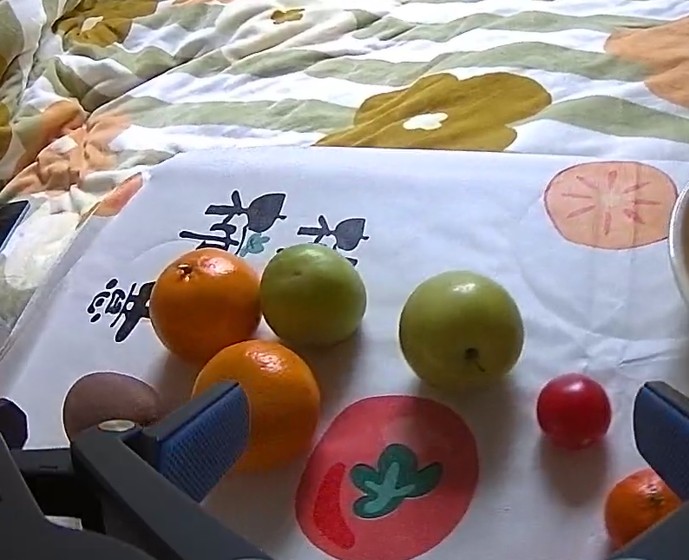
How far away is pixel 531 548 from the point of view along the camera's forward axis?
0.23m

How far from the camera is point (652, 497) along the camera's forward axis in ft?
0.66

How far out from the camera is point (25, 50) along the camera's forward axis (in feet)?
3.20

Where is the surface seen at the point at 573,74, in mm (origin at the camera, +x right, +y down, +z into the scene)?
(291, -265, 767)

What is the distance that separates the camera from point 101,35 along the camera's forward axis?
1141mm

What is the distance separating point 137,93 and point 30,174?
237mm

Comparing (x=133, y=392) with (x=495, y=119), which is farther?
(x=495, y=119)

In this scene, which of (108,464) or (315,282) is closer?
(108,464)

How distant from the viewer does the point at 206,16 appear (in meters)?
1.12

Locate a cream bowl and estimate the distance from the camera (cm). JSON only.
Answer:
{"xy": [683, 245], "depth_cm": 27.4}

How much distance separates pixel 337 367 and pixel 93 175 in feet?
2.28

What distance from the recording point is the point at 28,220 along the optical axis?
2.772 ft

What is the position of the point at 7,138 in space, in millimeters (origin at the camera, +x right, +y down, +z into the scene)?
(-547, -212, 919)

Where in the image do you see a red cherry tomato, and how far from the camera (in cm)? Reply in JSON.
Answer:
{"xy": [573, 411], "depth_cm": 24.3}

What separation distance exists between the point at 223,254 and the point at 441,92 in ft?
1.82

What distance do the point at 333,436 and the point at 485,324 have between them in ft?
0.28

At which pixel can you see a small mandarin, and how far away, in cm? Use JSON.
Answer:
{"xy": [638, 505], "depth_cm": 20.2}

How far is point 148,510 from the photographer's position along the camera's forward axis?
0.238ft

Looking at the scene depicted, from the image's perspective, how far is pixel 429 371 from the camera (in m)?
0.27

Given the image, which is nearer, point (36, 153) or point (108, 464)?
point (108, 464)

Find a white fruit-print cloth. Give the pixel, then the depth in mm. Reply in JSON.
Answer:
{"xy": [516, 223], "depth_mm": 356}
